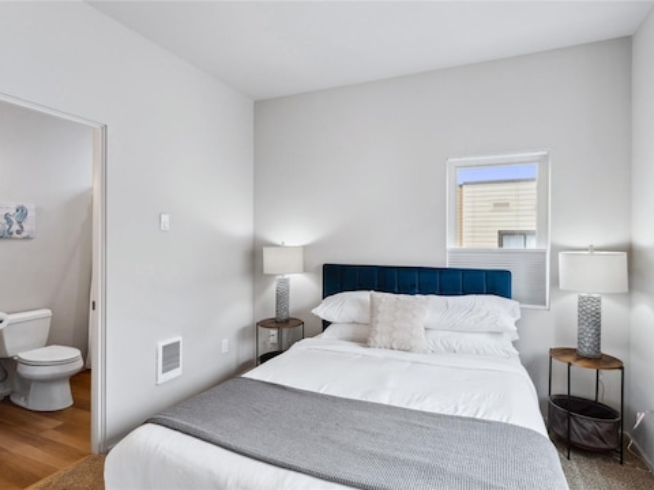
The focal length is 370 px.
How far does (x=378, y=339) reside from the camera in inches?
98.2

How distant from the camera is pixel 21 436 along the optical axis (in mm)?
2611

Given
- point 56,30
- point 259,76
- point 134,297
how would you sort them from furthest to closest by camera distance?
point 259,76
point 134,297
point 56,30

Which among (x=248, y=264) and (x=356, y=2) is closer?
(x=356, y=2)

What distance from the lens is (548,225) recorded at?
2675 millimetres

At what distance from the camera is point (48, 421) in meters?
2.83

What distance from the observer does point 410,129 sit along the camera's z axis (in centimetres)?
308

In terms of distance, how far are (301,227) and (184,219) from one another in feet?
3.45

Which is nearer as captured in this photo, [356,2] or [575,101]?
[356,2]

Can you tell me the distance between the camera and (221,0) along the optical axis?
7.16ft

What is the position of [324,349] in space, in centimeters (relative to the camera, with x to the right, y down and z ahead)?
(-1, 71, 255)

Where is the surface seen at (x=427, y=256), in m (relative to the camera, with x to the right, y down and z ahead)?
(0.83, 0.09, 3.03)

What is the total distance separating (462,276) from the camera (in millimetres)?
2855

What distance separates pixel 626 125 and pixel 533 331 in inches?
61.0

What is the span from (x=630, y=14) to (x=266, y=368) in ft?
10.1

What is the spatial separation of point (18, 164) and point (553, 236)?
4417mm

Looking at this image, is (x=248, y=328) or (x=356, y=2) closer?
(x=356, y=2)

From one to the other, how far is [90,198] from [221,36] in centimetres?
240

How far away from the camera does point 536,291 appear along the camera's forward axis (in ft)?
8.96

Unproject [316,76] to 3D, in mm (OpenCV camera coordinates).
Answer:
(-80, -1424, 3165)

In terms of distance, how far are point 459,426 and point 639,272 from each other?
1.80 meters

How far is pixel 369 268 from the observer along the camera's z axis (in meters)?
3.16

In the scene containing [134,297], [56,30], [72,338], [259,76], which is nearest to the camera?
[56,30]
